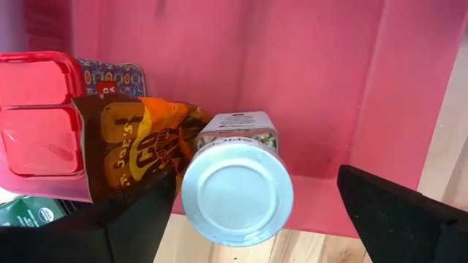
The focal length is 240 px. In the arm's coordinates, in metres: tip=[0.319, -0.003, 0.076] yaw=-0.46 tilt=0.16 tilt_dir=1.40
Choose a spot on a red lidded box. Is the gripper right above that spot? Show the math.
Red lidded box: at (36, 120)
Going straight down, the gripper lands at: (257, 175)
Error right in the picture: about -0.109 m
Error up in the picture: about 0.025 m
Picture right, in the arm's axes = (cos(yaw), sin(yaw)) = (cos(-0.46), sin(-0.46)) = (0.896, -0.444)
Picture up, in the arm's axes = (-sin(yaw), cos(yaw)) = (0.444, 0.896)
Move = error right * picture right + error up * picture up = -0.109 * (0.896, -0.444) + 0.025 * (0.444, 0.896) = (-0.087, 0.071) m
New position = tip + move = (0.319, -0.003) + (-0.087, 0.071) = (0.232, 0.068) m
Distance to move = sqrt((-0.087)^2 + 0.071^2) = 0.112 m
Lined up (within 0.02 m)? 0.112 >= 0.02, so no
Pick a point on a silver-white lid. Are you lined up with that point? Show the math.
Silver-white lid: at (235, 191)
Going straight down, the gripper lands at: (257, 175)
Error right in the picture: about -0.009 m
Error up in the picture: about 0.002 m
Picture right, in the arm's axes = (cos(yaw), sin(yaw)) = (cos(-0.46), sin(-0.46)) = (0.896, -0.444)
Picture up, in the arm's axes = (-sin(yaw), cos(yaw)) = (0.444, 0.896)
Move = error right * picture right + error up * picture up = -0.009 * (0.896, -0.444) + 0.002 * (0.444, 0.896) = (-0.007, 0.006) m
New position = tip + move = (0.319, -0.003) + (-0.007, 0.006) = (0.312, 0.003) m
Distance to move = sqrt((-0.007)^2 + 0.006^2) = 0.009 m
Lined up (within 0.02 m)? 0.009 < 0.02, so yes
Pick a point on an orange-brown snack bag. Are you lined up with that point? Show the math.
Orange-brown snack bag: at (140, 142)
Going straight down, the gripper lands at: (257, 175)
Error right in the picture: about -0.055 m
Error up in the picture: about 0.015 m
Picture right, in the arm's axes = (cos(yaw), sin(yaw)) = (cos(-0.46), sin(-0.46)) = (0.896, -0.444)
Picture up, in the arm's axes = (-sin(yaw), cos(yaw)) = (0.444, 0.896)
Move = error right * picture right + error up * picture up = -0.055 * (0.896, -0.444) + 0.015 * (0.444, 0.896) = (-0.043, 0.038) m
New position = tip + move = (0.319, -0.003) + (-0.043, 0.038) = (0.276, 0.035) m
Distance to move = sqrt((-0.043)^2 + 0.038^2) = 0.057 m
Lined up (within 0.02 m)? 0.057 >= 0.02, so no
